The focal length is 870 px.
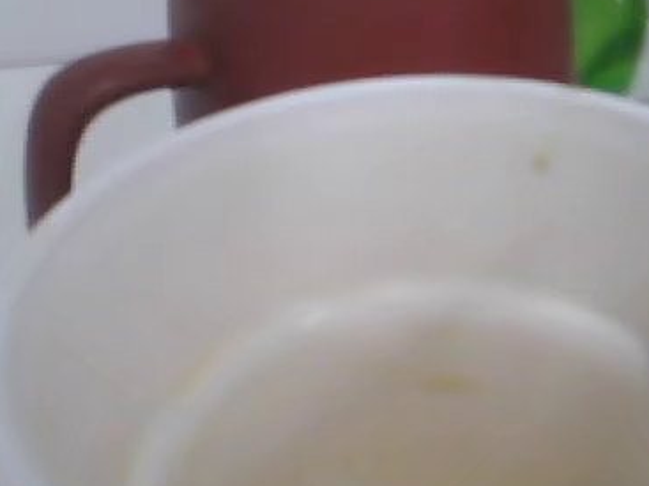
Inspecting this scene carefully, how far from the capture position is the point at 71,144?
157 millimetres

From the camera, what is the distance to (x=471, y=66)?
14.5cm

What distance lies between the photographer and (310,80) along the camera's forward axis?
5.77 inches

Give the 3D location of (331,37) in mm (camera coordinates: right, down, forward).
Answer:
(1, -33, 142)

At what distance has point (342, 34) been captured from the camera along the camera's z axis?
14.1 cm

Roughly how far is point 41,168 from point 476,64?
0.08 metres

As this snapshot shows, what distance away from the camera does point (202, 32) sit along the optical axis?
0.15 metres

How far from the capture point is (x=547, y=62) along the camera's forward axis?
0.16 m

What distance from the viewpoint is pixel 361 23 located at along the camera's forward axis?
0.459 ft

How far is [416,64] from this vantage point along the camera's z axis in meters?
0.14

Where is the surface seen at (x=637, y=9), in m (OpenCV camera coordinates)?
(0.087, -0.065, 0.238)

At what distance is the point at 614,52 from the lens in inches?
9.45

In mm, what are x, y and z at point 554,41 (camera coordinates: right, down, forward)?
(42, -37, 157)
